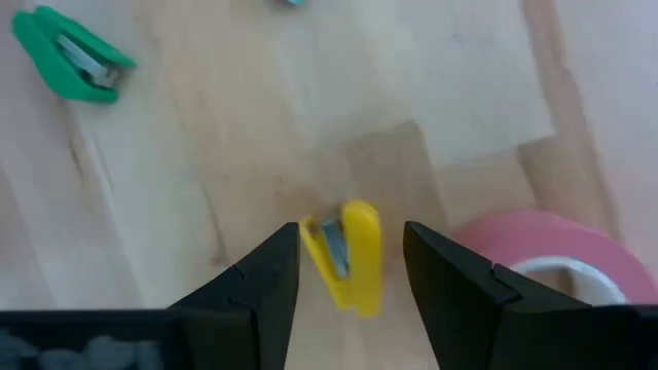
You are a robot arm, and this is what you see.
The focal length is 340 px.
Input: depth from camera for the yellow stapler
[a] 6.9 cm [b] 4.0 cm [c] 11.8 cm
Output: c
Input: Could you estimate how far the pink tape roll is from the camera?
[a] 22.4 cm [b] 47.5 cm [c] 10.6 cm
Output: c
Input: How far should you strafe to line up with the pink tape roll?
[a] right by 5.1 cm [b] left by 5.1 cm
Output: a
